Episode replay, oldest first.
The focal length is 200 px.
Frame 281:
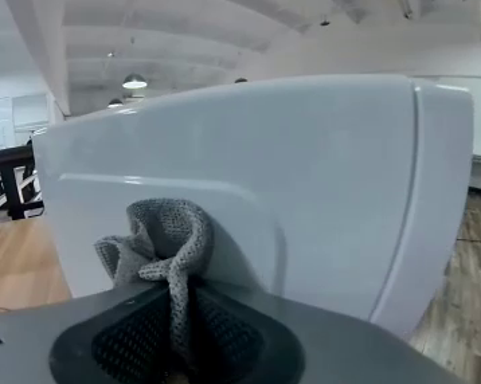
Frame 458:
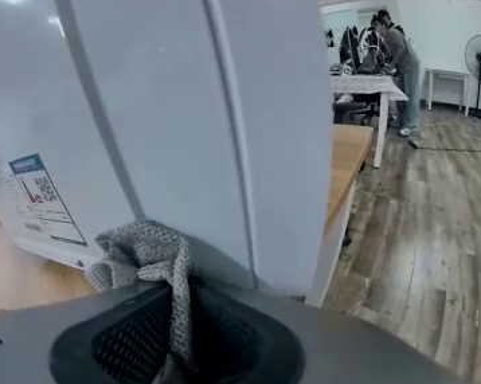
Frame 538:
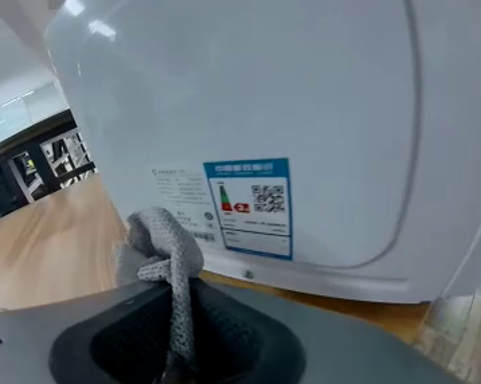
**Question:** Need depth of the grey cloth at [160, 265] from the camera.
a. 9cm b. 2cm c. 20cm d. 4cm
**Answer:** a

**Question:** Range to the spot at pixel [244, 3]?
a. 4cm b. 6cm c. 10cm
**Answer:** b

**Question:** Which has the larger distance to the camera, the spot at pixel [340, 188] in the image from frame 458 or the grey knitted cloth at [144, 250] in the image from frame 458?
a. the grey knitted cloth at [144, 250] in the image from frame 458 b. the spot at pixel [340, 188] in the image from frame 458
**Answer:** b

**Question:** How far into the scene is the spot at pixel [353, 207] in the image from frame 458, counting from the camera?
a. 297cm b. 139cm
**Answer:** b

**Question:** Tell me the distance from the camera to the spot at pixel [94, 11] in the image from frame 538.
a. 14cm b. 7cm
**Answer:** b

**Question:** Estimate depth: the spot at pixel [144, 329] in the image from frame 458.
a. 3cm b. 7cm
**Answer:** b

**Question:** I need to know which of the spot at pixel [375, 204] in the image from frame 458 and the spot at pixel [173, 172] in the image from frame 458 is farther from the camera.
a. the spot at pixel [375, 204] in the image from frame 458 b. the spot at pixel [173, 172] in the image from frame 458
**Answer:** a

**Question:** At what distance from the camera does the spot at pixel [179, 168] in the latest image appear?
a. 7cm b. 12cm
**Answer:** b

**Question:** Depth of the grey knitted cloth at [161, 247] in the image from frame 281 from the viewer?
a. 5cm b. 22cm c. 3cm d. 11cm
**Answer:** d

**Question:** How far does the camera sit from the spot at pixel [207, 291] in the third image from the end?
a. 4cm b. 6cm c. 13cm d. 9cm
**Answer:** d

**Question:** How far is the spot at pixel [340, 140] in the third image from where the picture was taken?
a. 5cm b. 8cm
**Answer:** b

